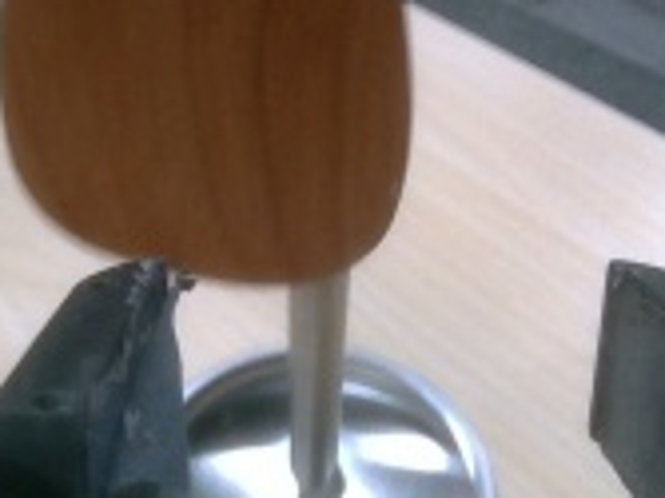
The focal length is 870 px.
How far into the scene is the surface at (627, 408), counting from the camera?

around 0.094 m

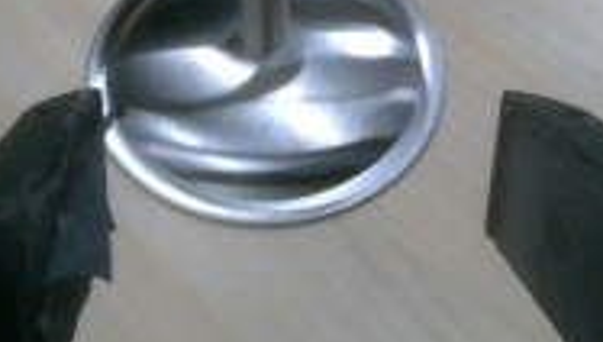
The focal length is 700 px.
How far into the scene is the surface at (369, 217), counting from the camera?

around 0.258 m

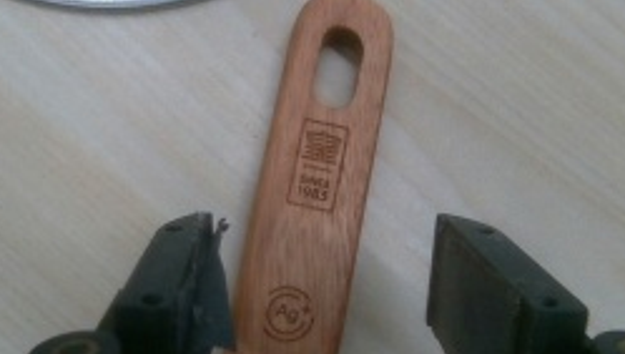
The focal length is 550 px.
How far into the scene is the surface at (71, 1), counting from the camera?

around 0.132 m

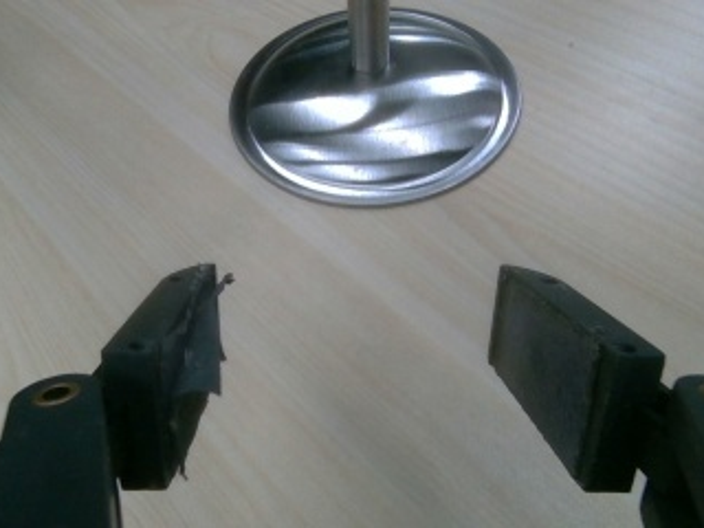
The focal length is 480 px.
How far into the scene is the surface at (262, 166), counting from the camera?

around 0.226 m

